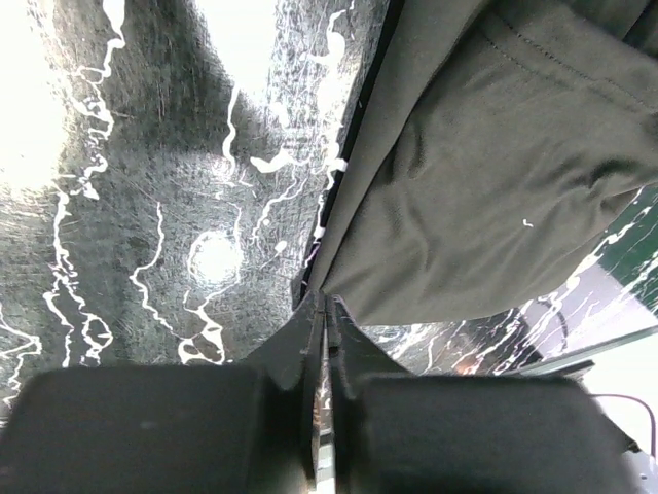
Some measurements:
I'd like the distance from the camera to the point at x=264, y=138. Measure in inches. approx. 6.0 in
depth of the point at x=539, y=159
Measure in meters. approx. 0.196 m
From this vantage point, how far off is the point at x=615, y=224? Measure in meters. approx. 0.324 m
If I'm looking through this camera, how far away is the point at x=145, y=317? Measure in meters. approx. 0.195 m
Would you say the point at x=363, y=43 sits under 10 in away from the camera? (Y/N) Y
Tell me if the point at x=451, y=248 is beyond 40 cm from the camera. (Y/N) N
